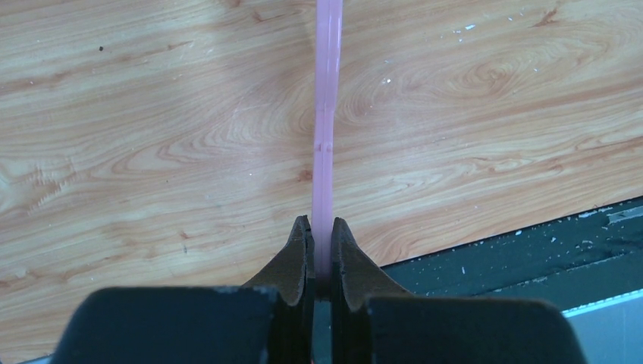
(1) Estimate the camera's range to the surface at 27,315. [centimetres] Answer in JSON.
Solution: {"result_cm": 31.7}
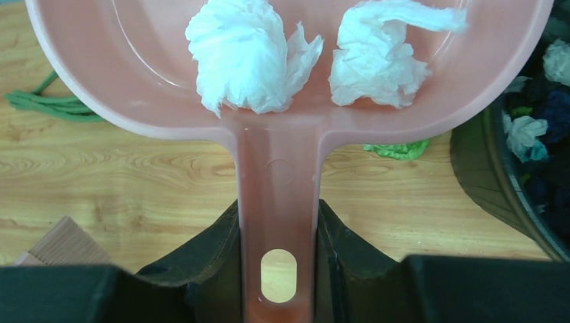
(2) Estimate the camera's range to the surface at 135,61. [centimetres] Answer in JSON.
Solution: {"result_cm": 11.3}
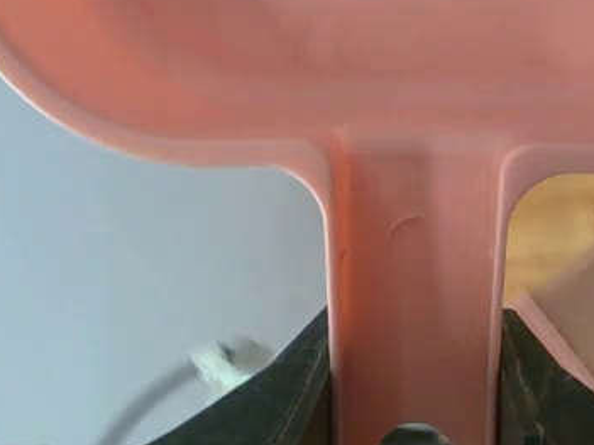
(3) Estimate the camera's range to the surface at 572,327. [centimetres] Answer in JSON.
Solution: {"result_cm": 44.6}
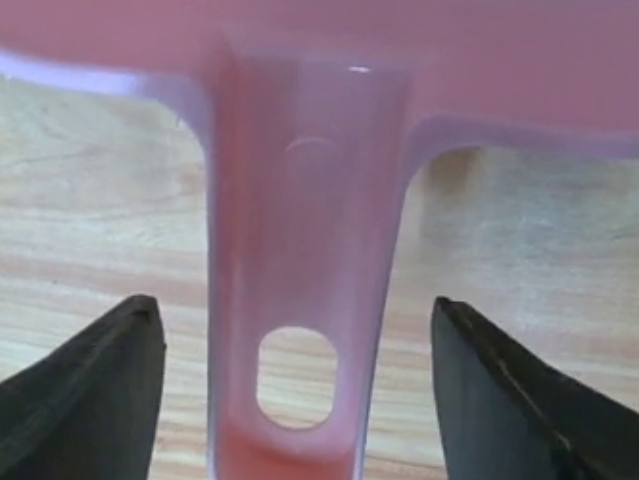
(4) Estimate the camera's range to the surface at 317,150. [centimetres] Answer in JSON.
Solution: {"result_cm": 11.2}
